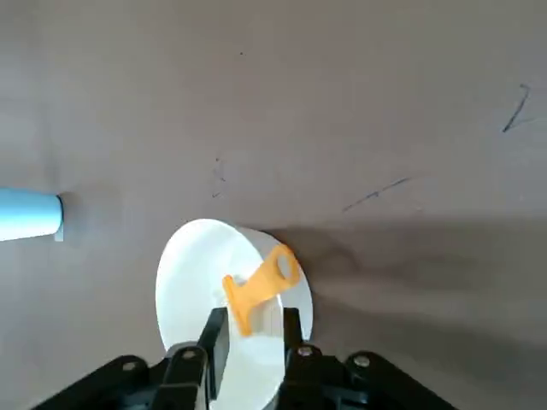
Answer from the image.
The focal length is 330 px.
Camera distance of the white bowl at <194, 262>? 9.2 inches
